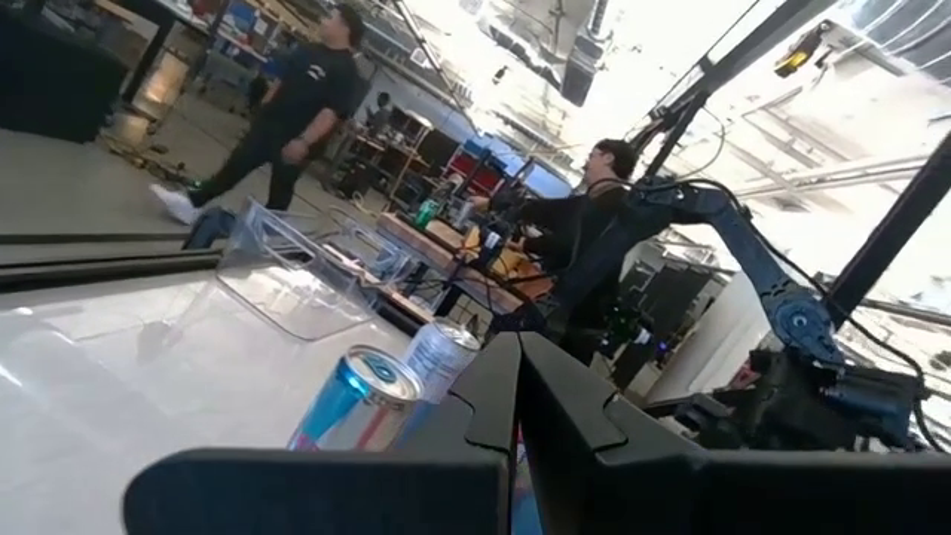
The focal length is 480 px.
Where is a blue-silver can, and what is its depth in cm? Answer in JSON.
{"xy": [367, 399], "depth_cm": 26.3}
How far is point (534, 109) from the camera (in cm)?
411.9
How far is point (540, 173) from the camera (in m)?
4.138
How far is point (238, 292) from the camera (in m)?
0.541
